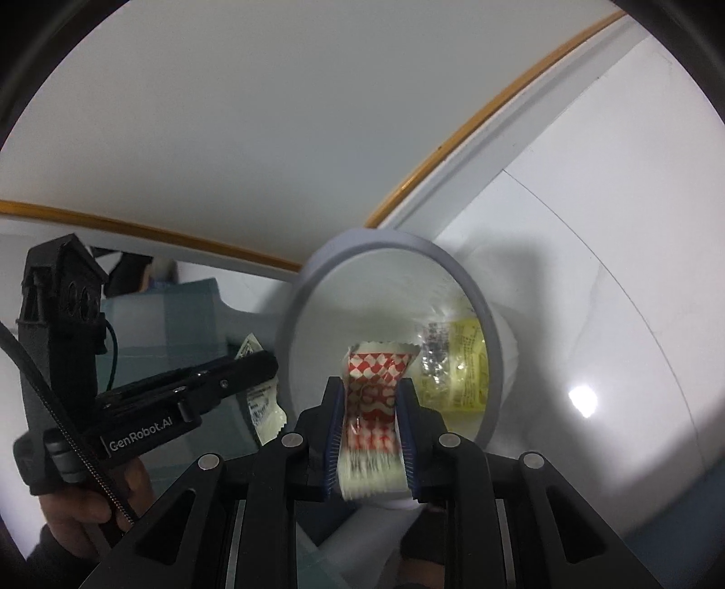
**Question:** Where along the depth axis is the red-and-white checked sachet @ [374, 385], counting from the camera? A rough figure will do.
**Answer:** 0.12 m

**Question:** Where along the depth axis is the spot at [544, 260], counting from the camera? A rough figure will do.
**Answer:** 0.28 m

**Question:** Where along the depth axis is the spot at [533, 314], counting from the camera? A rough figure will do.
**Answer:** 0.29 m

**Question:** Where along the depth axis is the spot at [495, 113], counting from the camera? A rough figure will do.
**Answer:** 0.23 m

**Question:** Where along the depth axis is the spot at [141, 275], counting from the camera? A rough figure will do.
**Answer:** 1.05 m

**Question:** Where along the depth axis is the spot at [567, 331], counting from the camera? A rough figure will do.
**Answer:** 0.26 m

